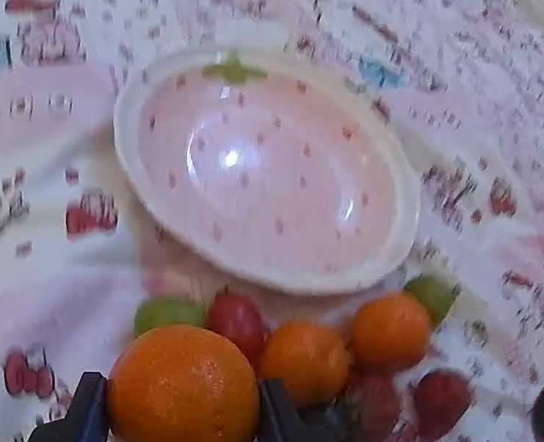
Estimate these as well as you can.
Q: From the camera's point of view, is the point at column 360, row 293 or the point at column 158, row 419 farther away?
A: the point at column 360, row 293
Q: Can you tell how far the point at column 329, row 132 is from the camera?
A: 326 millimeters
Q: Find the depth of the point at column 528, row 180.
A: 368 millimeters
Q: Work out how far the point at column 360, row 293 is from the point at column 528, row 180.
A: 238 millimeters
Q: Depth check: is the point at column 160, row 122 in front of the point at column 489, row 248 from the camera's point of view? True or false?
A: true
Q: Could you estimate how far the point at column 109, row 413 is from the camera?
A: 99 millimeters
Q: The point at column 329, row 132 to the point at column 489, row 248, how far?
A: 154 millimeters
